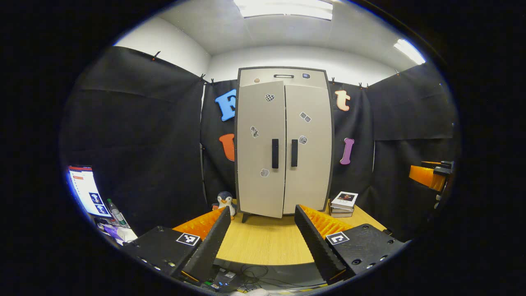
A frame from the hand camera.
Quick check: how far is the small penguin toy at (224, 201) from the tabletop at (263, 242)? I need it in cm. 30.8 centimetres
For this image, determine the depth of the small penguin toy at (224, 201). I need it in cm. 61.6 centimetres
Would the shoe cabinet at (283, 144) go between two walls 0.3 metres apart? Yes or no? No
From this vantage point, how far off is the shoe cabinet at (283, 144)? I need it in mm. 438 millimetres
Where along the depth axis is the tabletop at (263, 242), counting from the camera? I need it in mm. 451 millimetres
